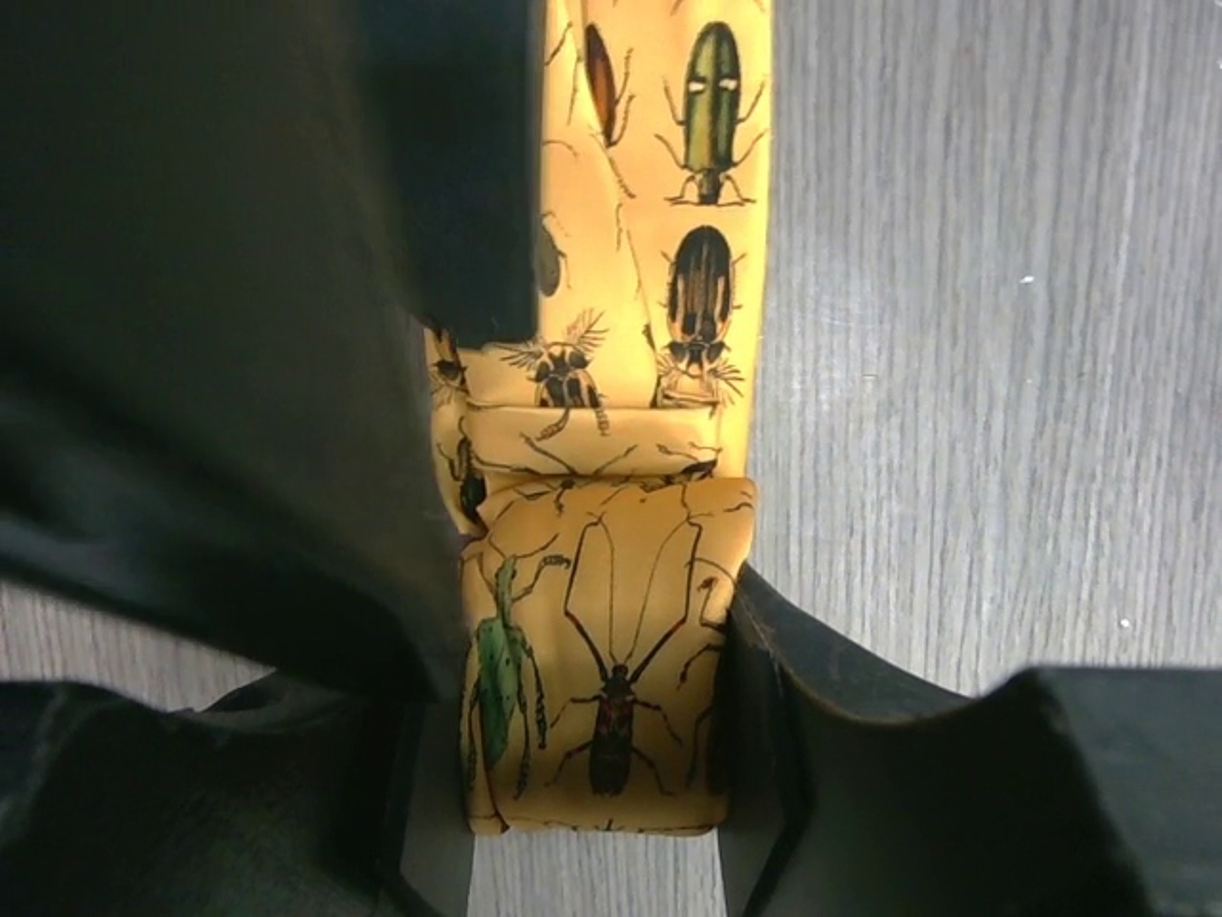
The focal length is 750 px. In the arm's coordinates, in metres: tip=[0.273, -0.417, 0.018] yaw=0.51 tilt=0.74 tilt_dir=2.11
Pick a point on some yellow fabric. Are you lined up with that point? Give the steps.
Yellow fabric: pixel (592, 440)
Where the gripper would land if lowered vertically: (596, 554)
Offset right in the picture ≈ 0.000 m
Offset up in the picture ≈ 0.025 m
Picture right, in the arm's axes = (cos(yaw), sin(yaw)) = (cos(0.51), sin(0.51)) = (0.873, 0.488)
Picture up, in the arm's axes = (-sin(yaw), cos(yaw)) = (-0.488, 0.873)
Move = offset right × picture right + offset up × picture up = 0.000 × (0.873, 0.488) + 0.025 × (-0.488, 0.873) = (-0.012, 0.022) m
Goal = tip + move = (0.273, -0.417) + (-0.012, 0.022) = (0.261, -0.395) m
Distance to move = √((-0.012)² + 0.022²) = 0.025 m
Lined up (within 0.02 m)? 0.025 ≥ 0.02, so no
